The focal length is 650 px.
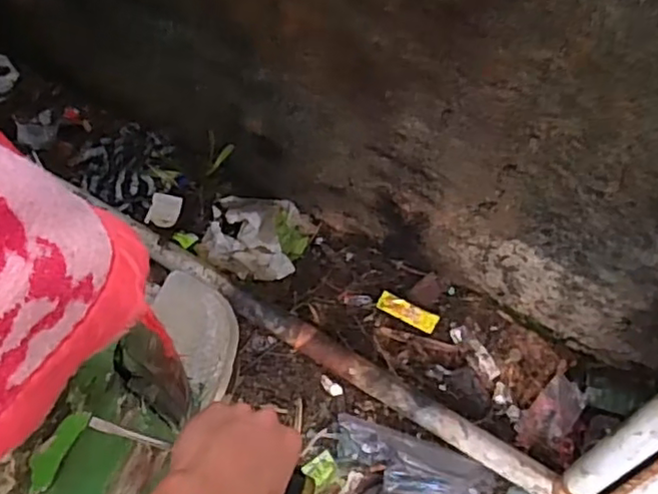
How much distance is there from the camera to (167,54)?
1.27m

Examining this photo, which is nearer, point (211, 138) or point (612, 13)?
point (612, 13)

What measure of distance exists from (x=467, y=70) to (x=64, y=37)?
98.9cm

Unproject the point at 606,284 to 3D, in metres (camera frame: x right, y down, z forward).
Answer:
(0.450, 0.060, 1.116)

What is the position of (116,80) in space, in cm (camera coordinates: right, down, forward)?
(-49.9, -39.1, 146.9)

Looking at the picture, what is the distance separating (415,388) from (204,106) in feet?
2.35

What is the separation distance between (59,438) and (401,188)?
899 mm

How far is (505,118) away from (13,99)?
124.5cm

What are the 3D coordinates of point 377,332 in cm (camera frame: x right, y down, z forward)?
(9.5, 17.3, 133.7)

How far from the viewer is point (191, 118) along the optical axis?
1.41 m

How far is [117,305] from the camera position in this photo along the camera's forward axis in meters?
0.30

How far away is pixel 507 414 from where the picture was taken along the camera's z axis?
1.28 meters

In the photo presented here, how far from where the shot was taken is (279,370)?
1332mm

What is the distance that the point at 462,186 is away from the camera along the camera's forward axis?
1123mm

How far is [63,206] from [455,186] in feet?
2.96

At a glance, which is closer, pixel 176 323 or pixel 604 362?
pixel 176 323

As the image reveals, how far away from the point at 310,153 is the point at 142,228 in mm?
402

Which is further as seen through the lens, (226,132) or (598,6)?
(226,132)

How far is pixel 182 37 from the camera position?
118.5 centimetres

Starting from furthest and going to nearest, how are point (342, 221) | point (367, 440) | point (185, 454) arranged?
point (342, 221) > point (367, 440) > point (185, 454)

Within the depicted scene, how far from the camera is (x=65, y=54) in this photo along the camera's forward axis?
57.57 inches

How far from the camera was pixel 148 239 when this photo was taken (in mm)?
1346

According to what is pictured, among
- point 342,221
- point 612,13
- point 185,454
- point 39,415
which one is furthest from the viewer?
point 342,221
